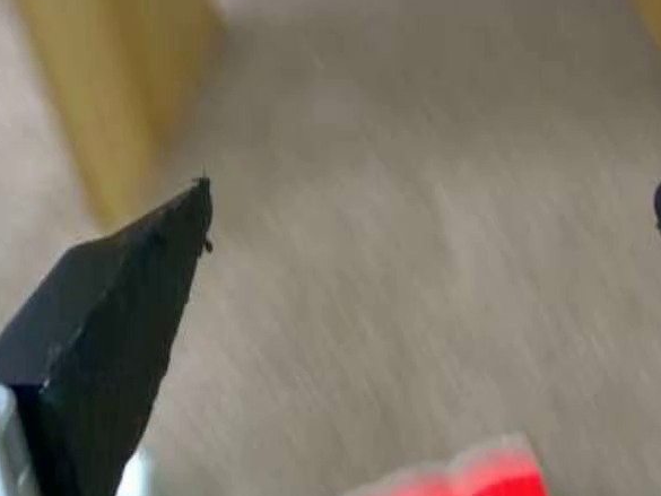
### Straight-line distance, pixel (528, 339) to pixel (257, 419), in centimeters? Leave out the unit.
22.5

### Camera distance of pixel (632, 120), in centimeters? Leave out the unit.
59.7

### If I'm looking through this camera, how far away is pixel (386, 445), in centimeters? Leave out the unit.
41.0

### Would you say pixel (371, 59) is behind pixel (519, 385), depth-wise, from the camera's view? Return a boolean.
true

